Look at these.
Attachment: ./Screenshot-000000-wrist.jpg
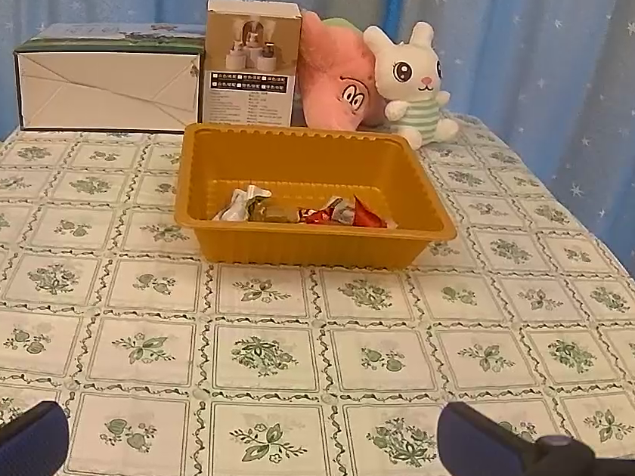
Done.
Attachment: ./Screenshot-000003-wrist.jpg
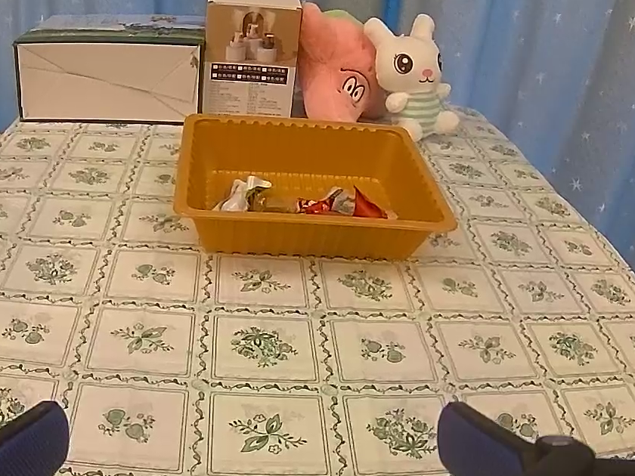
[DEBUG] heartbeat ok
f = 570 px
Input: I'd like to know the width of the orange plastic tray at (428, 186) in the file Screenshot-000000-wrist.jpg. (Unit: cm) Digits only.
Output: 27.7
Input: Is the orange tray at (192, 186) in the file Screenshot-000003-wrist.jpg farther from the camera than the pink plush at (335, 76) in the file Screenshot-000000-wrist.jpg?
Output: no
